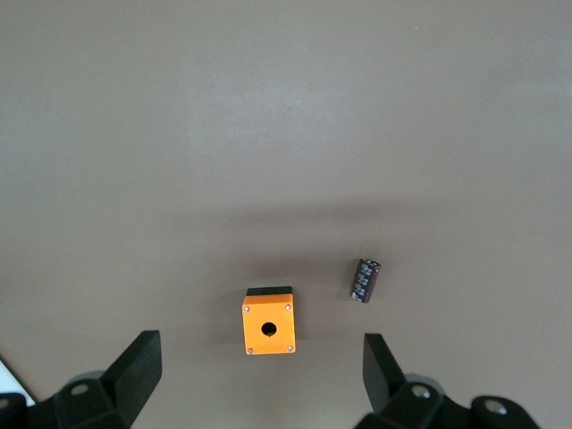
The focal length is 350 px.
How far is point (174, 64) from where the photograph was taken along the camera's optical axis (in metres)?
0.485

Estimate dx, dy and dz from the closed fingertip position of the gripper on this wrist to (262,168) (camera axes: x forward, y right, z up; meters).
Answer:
(0.348, -0.028, 0.130)

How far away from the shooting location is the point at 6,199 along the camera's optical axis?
0.521 meters

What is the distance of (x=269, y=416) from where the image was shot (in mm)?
589

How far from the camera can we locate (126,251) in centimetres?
53.6

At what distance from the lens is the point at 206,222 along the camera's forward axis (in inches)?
20.74

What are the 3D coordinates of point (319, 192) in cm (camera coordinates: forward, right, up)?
(51.8, 4.7, 3.5)

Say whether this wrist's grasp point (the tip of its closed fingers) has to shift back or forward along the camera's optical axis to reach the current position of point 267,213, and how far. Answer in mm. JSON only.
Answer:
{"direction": "forward", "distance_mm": 360}

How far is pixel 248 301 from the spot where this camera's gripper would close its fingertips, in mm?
346

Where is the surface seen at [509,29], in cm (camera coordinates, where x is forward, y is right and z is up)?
(47.5, 30.7, 25.9)

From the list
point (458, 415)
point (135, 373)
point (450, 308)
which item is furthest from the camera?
point (450, 308)

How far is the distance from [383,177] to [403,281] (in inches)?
6.59

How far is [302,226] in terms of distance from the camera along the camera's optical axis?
528 millimetres

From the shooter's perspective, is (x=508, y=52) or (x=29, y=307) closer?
(x=508, y=52)

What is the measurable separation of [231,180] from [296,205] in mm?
102

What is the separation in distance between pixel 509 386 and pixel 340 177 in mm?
458

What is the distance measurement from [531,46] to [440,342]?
18.20 inches

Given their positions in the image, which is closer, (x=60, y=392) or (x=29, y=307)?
(x=60, y=392)

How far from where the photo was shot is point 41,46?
1.578 feet

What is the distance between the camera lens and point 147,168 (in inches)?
20.16

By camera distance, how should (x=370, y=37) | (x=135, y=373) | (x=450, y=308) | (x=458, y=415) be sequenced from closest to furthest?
(x=458, y=415) < (x=135, y=373) < (x=370, y=37) < (x=450, y=308)

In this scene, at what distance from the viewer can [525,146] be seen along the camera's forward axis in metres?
0.504

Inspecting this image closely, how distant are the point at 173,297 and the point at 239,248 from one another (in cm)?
13.3

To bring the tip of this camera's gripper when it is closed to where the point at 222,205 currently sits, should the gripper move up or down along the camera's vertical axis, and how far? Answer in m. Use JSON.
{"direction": "up", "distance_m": 0.076}

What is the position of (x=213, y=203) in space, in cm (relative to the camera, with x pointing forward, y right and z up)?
(52.1, -11.3, 1.9)

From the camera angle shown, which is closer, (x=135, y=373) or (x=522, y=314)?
(x=135, y=373)

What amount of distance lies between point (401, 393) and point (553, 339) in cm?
62.1
